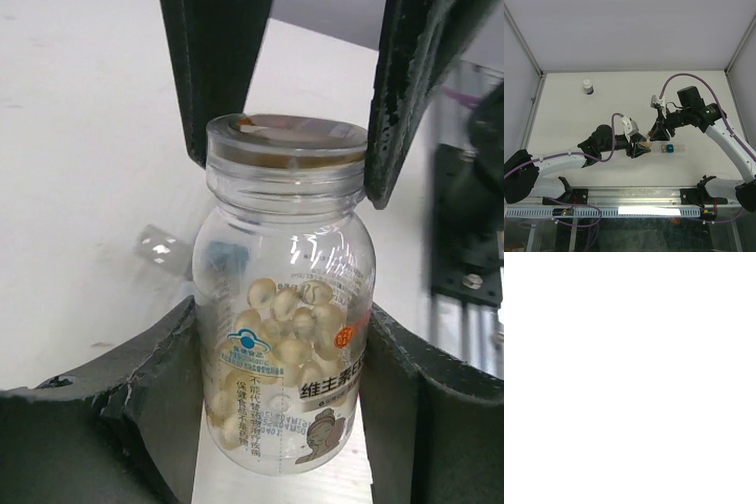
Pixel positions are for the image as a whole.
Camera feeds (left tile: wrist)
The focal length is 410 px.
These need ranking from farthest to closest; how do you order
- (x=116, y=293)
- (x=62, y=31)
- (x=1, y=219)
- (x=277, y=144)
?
(x=62, y=31), (x=1, y=219), (x=116, y=293), (x=277, y=144)

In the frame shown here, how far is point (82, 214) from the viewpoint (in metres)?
0.358

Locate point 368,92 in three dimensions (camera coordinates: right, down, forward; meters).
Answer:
(0.146, -0.199, 0.504)

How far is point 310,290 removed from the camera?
0.315 ft

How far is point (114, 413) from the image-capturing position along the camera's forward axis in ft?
0.217

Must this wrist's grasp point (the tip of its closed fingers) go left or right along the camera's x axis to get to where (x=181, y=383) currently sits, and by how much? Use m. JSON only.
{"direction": "left", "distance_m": 0.029}

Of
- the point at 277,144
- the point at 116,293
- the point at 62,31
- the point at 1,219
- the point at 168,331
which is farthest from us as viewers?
the point at 62,31

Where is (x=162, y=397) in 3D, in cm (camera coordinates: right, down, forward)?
(-1.9, 3.1, 9.0)

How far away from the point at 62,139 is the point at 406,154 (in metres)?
0.387

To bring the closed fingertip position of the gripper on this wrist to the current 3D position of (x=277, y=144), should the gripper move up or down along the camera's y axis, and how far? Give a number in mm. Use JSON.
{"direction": "up", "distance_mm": 42}

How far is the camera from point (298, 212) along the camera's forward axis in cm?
9.0

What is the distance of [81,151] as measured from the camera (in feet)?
1.295

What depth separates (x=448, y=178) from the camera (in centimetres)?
42.9

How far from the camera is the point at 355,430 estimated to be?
288 millimetres

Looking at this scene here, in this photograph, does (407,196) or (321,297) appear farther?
(407,196)

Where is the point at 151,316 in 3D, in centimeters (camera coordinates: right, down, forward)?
(-7.5, 4.9, 31.7)

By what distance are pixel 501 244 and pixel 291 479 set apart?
0.966 feet

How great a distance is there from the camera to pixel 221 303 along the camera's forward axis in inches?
4.04

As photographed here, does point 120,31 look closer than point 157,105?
No

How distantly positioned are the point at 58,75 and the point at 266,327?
453 mm

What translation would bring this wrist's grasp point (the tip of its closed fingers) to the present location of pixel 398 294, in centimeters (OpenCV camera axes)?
(11.7, 1.8, 20.5)

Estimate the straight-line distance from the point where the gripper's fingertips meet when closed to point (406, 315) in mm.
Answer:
232

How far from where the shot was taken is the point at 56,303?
314 mm

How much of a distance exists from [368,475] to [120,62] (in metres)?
0.472

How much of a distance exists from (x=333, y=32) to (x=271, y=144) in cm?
60.6

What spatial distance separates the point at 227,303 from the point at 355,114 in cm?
43.6

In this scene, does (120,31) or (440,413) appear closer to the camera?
(440,413)
